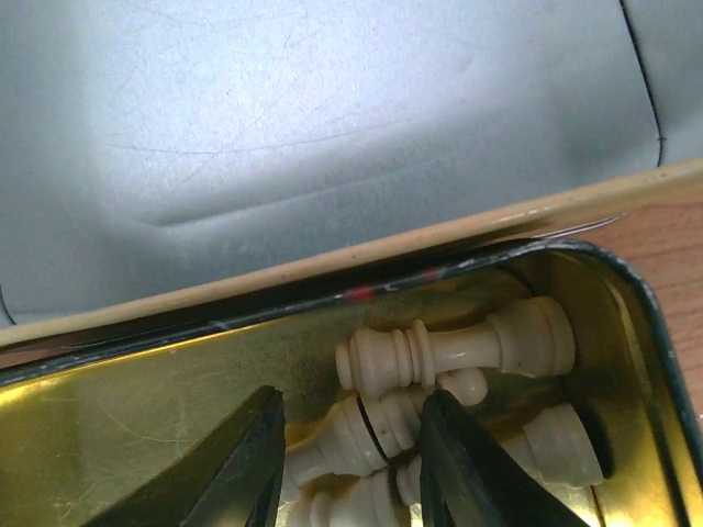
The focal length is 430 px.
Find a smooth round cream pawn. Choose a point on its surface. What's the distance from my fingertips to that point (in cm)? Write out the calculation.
Where the fingertips would meet: pixel (357, 407), depth ≈ 9.6 cm
Smooth round cream pawn: pixel (525, 339), depth ≈ 8.7 cm
Forward = object depth - fingertip depth = 8.7 - 9.6 = -0.9 cm
Right of the fingertips ≈ 3.4 cm
Down from the fingertips ≈ -1.7 cm
Total distance = sqrt(forward^2 + right^2 + down^2) = sqrt((-0.9)^2 + 3.4^2 + (-1.7)^2) = 3.9 cm
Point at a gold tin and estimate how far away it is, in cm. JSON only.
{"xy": [96, 417], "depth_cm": 11.7}
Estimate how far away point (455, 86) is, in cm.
11.4
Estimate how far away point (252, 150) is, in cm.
12.0
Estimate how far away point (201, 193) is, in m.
0.12
